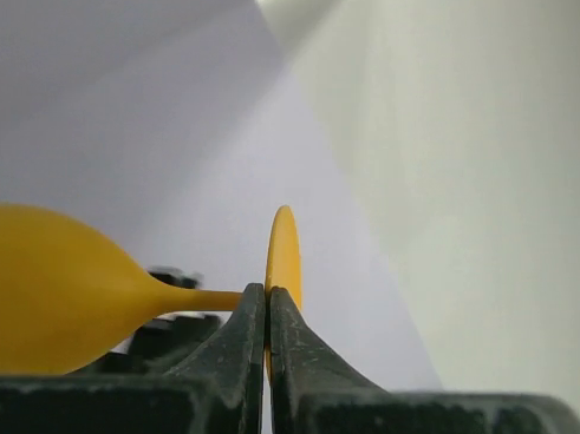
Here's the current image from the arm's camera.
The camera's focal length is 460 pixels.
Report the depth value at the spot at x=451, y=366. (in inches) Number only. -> 34.2
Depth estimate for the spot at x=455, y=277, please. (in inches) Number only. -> 32.3
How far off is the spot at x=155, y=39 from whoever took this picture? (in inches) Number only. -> 23.5
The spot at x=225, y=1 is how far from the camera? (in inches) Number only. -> 23.9
